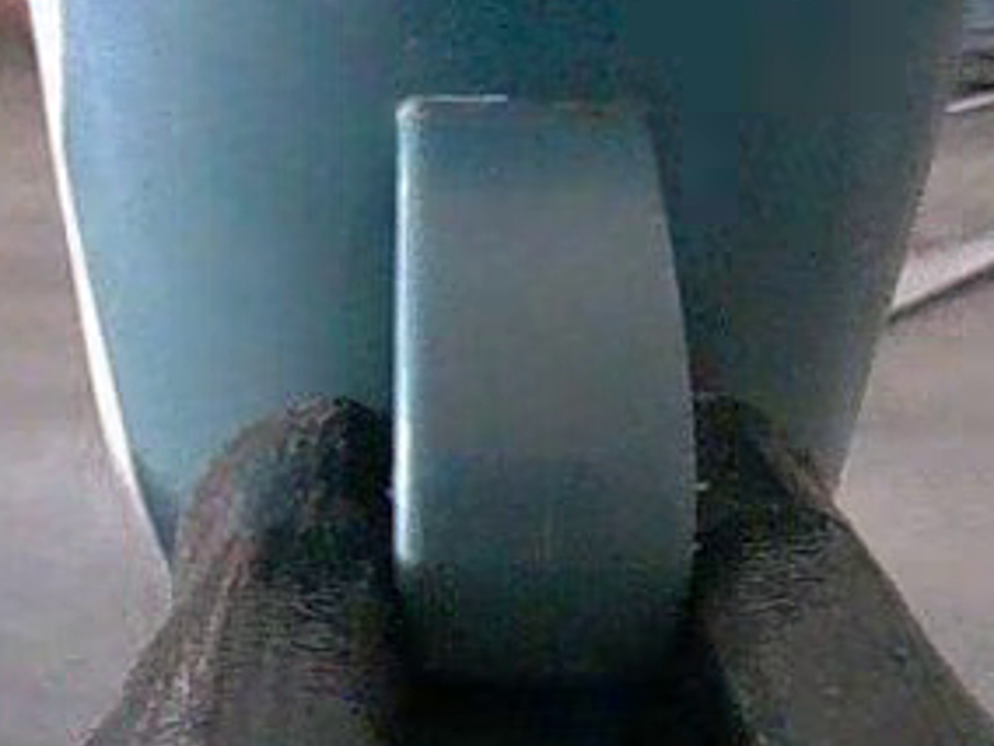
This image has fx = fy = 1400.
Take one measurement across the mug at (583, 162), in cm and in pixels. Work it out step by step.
Physical size ≈ 6.4 cm
Edge pixels: (47, 106), (913, 197)
Apparent size = √((913 - 47)² + (197 - 106)²) = 871 px
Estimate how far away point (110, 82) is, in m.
0.094
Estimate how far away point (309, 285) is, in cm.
9.2
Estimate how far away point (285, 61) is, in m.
0.083
